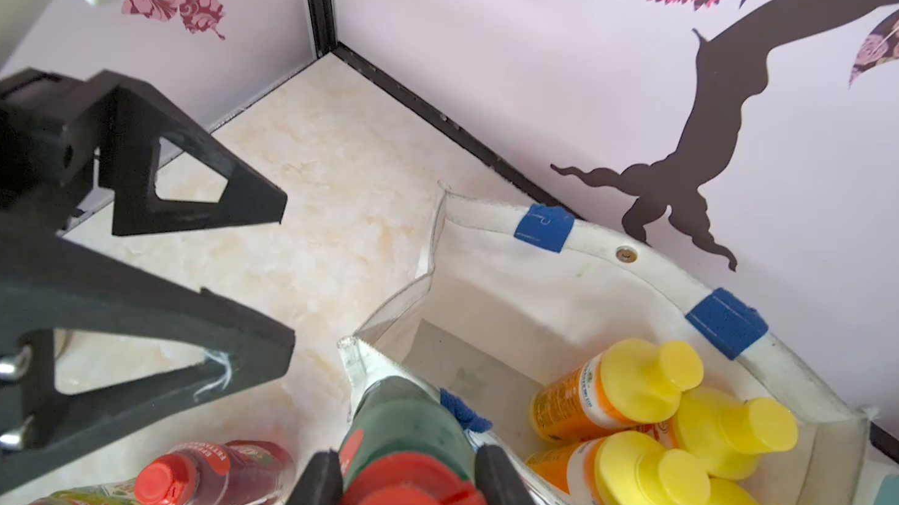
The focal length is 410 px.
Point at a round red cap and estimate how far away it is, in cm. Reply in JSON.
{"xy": [165, 484], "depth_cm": 24.1}
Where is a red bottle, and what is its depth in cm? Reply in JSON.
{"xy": [206, 478], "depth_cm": 27.2}
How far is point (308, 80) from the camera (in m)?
0.692
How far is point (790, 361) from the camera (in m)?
0.270
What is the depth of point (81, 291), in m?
0.095
